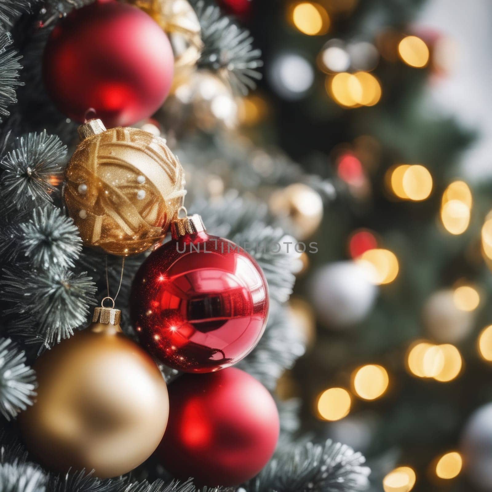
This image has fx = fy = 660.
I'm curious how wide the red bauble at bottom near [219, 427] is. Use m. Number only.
0.067
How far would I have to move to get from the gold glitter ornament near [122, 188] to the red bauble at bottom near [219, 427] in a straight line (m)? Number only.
0.139
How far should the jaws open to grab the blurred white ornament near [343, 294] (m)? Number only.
0.068
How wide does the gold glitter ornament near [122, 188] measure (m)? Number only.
0.062
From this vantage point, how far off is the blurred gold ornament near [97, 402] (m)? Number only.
0.319
